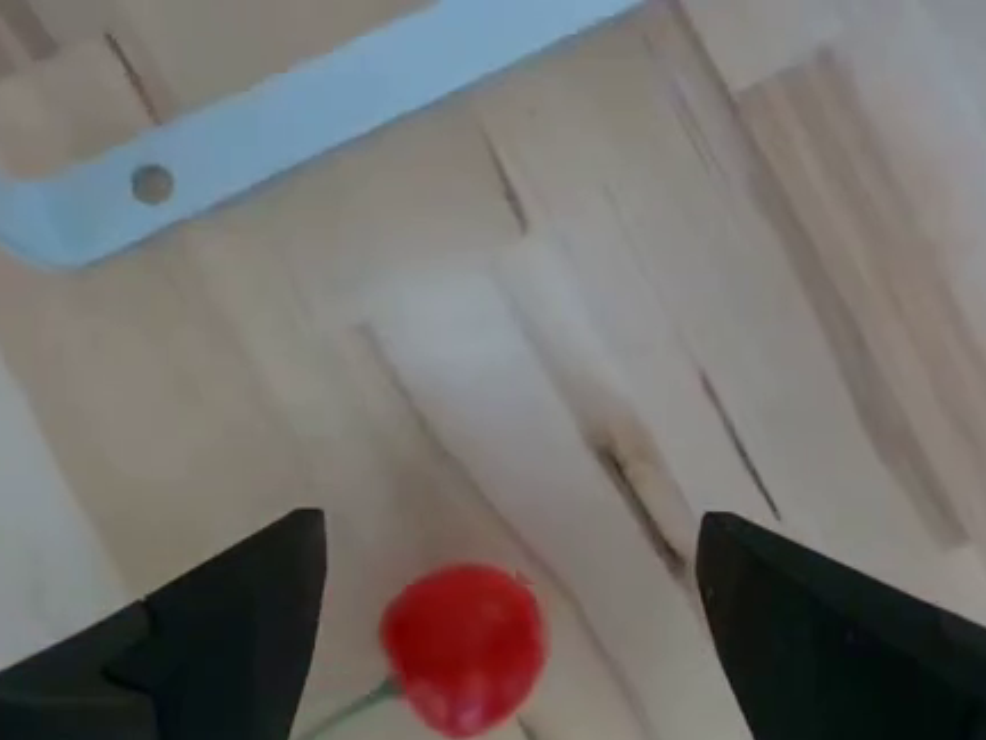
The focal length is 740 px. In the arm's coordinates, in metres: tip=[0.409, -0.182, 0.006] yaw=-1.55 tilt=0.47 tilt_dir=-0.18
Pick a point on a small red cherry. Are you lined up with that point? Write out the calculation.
Small red cherry: pixel (462, 647)
Going straight down, the gripper lands at: (501, 531)
Offset right in the image ≈ -0.008 m
Offset up in the image ≈ -0.017 m
Image right, in the arm's axes = (cos(yaw), sin(yaw)) = (cos(-1.55), sin(-1.55)) = (0.021, -1.000)
Image up, in the arm's axes = (-sin(yaw), cos(yaw)) = (1.000, 0.021)
Move = offset right * image right + offset up * image up = -0.008 * (0.021, -1.000) + (-0.017) * (1.000, 0.021) = (-0.017, 0.008) m
Target = tip + move = (0.409, -0.182) + (-0.017, 0.008) = (0.392, -0.174) m
Distance to move = sqrt((-0.017)^2 + 0.008^2) = 0.019 m
Lined up (within 0.02 m)? 0.019 < 0.02, so yes
